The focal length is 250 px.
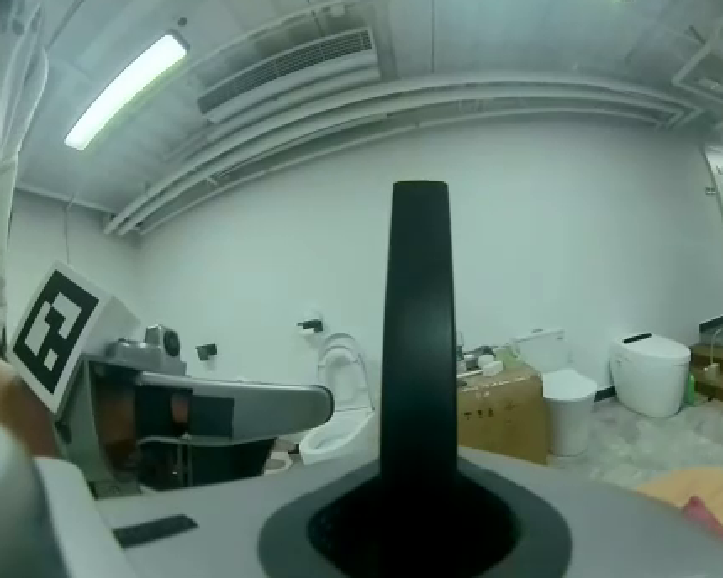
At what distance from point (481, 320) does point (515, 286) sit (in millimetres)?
337

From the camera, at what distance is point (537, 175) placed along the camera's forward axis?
5.082 ft

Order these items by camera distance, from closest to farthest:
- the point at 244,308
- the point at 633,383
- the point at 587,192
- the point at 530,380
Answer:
the point at 530,380 < the point at 633,383 < the point at 587,192 < the point at 244,308

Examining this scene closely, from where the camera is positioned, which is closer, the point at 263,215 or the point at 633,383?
the point at 633,383

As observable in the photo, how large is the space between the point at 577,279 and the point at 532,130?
1.256 metres

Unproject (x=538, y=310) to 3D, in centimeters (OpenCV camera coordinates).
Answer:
(120.7, 12.0, 146.5)

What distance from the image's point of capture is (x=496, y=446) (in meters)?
0.824

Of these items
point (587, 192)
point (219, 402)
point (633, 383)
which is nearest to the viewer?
point (219, 402)

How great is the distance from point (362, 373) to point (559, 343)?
1.298m

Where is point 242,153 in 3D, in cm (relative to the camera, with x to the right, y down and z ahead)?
(-92.3, -102.4, 184.4)

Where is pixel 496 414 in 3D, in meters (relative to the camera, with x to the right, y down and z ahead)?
(0.531, 0.505, 0.844)

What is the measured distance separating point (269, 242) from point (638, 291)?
2.958 m

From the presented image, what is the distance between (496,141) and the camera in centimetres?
165.8

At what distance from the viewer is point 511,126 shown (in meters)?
1.637

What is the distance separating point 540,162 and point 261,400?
7.348 feet

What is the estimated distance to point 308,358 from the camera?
1.919m

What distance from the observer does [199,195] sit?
7.507ft

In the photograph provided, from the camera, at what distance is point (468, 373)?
3.610 feet

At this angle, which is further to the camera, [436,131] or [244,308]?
[244,308]

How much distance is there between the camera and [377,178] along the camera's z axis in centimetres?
188.2

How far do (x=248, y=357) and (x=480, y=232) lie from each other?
6.771 feet

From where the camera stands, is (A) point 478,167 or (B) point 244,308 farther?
(B) point 244,308

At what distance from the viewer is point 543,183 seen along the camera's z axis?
5.017ft
